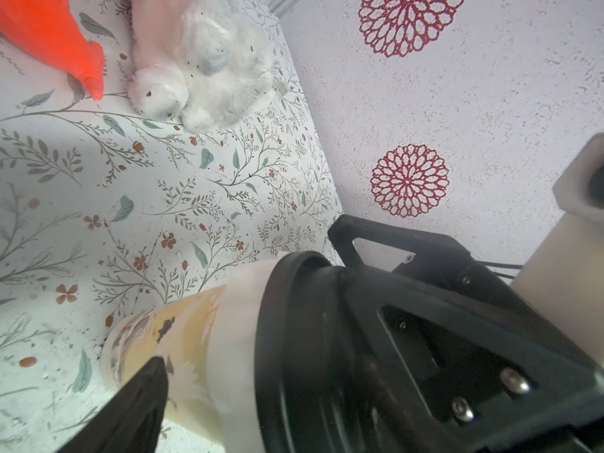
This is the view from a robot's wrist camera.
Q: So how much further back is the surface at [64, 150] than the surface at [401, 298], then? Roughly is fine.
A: 0.09 m
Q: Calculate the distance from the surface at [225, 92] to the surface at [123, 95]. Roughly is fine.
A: 0.10 m
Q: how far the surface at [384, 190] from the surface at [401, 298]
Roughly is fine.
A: 0.65 m
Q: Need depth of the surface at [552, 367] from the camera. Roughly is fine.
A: 0.09 m
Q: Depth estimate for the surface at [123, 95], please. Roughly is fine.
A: 0.24 m
